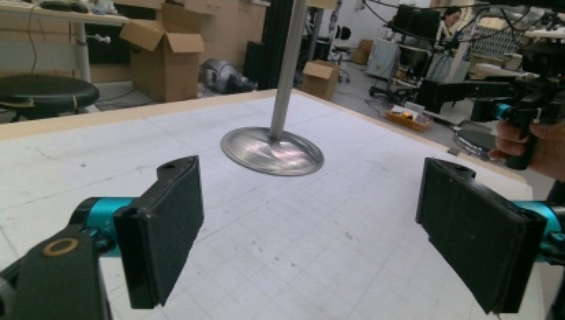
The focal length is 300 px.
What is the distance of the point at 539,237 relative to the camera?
6.2 cm

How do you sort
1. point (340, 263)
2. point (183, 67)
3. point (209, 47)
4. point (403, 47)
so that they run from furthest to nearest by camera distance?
point (403, 47), point (209, 47), point (183, 67), point (340, 263)

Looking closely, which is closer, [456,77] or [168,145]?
[168,145]

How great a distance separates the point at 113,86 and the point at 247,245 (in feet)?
8.507

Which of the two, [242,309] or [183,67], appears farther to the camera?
[183,67]

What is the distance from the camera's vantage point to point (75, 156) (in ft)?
1.059

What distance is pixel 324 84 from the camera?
303.7 cm

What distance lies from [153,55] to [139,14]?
21.49 inches

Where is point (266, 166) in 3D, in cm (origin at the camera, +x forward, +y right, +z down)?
(37.6, -2.0, 0.8)

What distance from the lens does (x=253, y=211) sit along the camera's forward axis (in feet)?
0.972

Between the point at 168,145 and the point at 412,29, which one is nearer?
the point at 168,145

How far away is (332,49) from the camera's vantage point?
400.8cm

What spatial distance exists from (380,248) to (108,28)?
2.617 meters

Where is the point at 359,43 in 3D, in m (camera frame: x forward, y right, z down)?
(4.260, 1.112, -1.681)

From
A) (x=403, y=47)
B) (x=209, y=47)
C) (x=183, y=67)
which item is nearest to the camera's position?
(x=183, y=67)

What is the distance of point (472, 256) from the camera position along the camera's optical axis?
0.076m

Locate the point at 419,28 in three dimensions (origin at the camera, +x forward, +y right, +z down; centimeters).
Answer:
(341.0, 158.8, -152.4)

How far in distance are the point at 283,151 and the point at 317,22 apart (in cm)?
346.7

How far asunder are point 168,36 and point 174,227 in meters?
2.226

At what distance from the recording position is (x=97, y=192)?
0.278m

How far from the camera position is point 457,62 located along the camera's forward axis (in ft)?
10.733

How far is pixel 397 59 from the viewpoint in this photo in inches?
144.76

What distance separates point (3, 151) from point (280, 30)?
1.325 meters
